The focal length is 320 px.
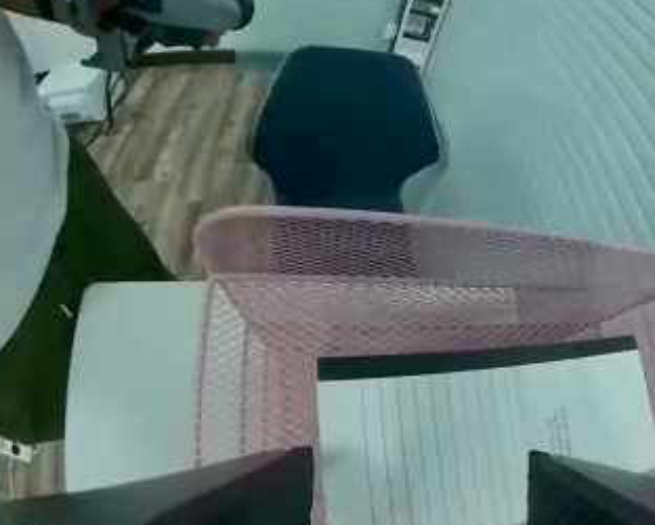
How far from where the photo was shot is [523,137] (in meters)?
0.438

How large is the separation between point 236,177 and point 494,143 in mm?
1380

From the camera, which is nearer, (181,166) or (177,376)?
(177,376)

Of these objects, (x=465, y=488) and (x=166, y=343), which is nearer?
(x=465, y=488)

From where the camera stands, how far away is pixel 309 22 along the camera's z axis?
5.394 ft

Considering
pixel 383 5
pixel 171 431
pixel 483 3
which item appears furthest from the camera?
pixel 383 5

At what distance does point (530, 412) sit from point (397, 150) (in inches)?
27.67

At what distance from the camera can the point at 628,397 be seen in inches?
5.01

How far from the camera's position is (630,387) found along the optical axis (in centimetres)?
13.0

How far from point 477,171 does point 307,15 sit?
1639mm

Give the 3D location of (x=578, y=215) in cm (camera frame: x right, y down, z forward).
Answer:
(30.8, -6.7, 31.4)

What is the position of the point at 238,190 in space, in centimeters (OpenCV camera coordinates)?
(-44.7, -35.6, 161.2)

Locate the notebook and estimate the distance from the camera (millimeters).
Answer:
[471,425], 138 millimeters

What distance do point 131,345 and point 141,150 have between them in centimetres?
185.9

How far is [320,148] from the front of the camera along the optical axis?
714 mm

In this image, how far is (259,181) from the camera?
162.9cm

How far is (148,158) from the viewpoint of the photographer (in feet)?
5.850

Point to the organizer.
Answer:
(439, 255)

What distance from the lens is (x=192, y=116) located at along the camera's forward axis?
1.934 meters
